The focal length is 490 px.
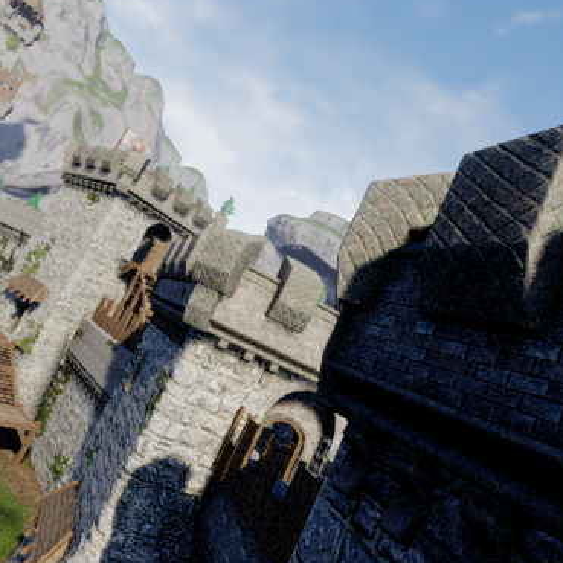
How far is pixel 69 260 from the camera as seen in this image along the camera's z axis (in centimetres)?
3858

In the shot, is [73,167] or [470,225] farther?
[73,167]

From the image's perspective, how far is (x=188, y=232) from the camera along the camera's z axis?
4361 cm

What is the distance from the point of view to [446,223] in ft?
16.1

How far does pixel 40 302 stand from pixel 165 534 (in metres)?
27.5

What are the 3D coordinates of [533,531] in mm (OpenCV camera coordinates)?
(1969, 1951, 3808)

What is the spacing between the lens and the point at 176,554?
1601 centimetres

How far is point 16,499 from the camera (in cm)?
2904

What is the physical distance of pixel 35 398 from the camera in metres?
36.5

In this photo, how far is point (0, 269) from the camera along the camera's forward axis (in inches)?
1976

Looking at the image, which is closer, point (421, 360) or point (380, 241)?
point (421, 360)

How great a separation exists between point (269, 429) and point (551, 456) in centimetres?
2325

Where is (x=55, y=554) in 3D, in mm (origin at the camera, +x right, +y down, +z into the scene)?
(-7520, 9099, 16627)

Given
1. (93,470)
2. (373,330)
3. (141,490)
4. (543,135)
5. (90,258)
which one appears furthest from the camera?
(90,258)

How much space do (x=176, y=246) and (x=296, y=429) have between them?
32.4ft

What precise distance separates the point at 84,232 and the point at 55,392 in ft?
40.8

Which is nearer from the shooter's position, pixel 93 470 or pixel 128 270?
pixel 93 470

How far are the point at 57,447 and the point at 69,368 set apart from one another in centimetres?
637

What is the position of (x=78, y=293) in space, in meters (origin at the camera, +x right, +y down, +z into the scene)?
(-15.58, 0.90, 37.92)

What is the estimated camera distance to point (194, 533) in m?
15.8

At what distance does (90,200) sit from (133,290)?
884 centimetres

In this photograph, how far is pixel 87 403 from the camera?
105 ft

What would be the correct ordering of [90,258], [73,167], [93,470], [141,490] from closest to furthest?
[141,490]
[93,470]
[90,258]
[73,167]
